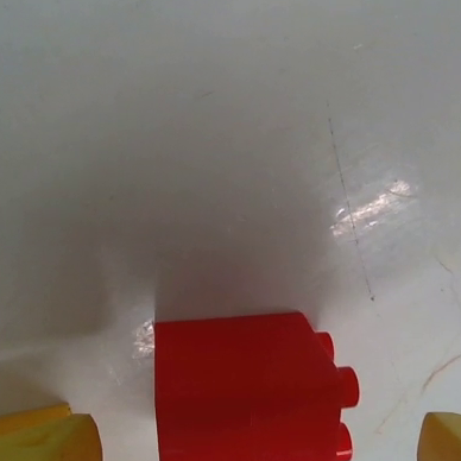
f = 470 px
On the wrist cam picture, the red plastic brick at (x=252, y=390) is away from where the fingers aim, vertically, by 9 millimetres up.
